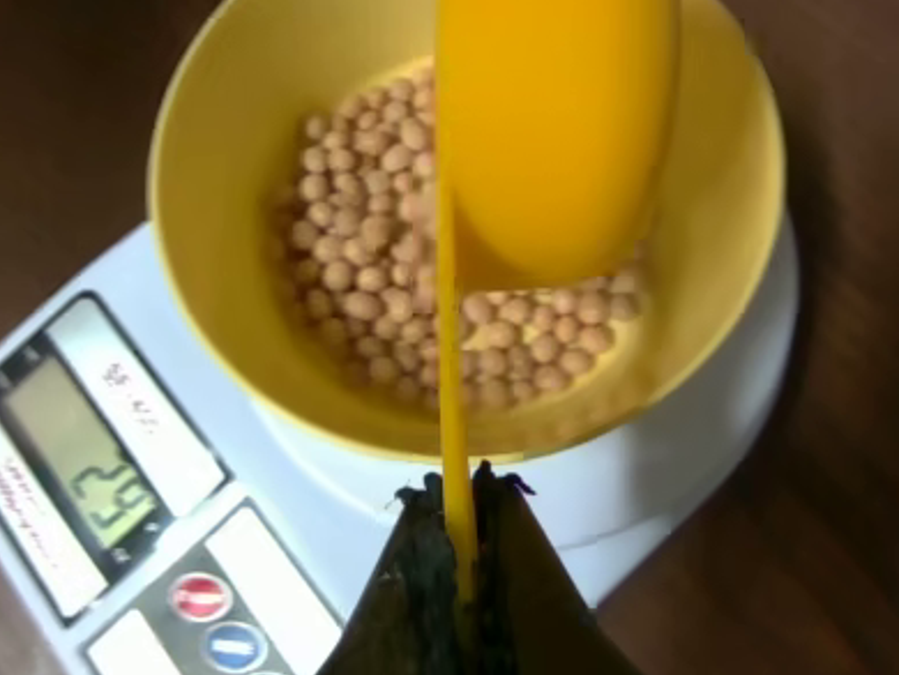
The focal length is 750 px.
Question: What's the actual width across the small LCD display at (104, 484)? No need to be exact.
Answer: 19 millimeters

